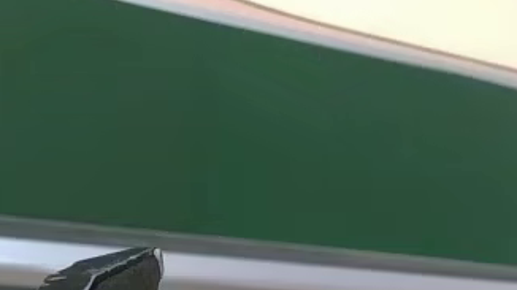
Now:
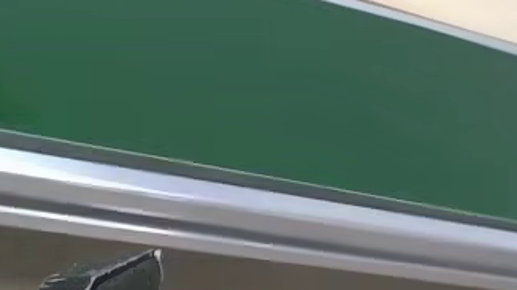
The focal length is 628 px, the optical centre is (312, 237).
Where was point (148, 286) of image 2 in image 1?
on the gripper
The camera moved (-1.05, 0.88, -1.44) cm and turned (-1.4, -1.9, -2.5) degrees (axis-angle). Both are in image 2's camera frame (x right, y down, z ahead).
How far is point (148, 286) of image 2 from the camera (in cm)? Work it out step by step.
Match in image 1: it moves with the camera, so can't triangulate
Estimated depth ≈ 9.6 cm
